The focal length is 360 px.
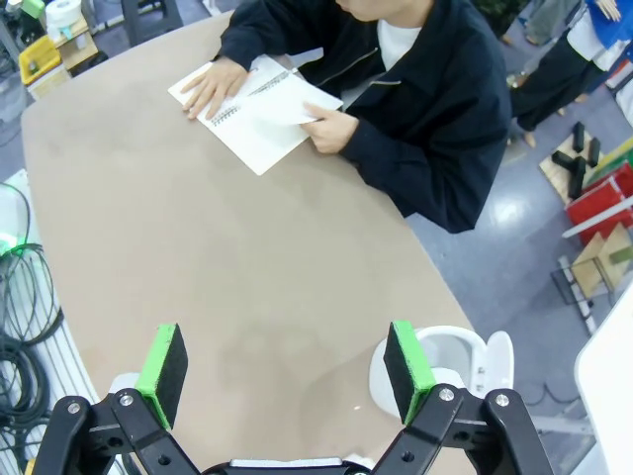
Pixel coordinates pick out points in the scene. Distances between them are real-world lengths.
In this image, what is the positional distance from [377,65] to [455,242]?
1.142m

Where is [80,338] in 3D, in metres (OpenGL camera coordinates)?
(-0.383, -0.152, -0.483)

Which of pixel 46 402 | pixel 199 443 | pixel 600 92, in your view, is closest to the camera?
pixel 199 443

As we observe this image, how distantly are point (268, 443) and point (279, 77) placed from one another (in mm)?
664

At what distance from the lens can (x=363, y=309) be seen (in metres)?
0.559

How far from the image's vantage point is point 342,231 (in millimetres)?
593

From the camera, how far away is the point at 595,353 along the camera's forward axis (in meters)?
0.595

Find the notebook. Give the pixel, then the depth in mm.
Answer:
[252, 113], 639 mm

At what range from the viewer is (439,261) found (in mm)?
1542

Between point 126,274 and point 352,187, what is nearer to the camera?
point 126,274

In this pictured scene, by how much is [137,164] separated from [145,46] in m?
0.325

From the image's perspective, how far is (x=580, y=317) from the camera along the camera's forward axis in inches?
61.62

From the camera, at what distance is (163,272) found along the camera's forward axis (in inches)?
21.08

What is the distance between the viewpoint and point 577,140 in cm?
193.6

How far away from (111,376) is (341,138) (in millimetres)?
539

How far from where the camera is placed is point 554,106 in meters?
1.496

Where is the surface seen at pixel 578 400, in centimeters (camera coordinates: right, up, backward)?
(140.0, -82.9, -143.2)

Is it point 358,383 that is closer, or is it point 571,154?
point 358,383
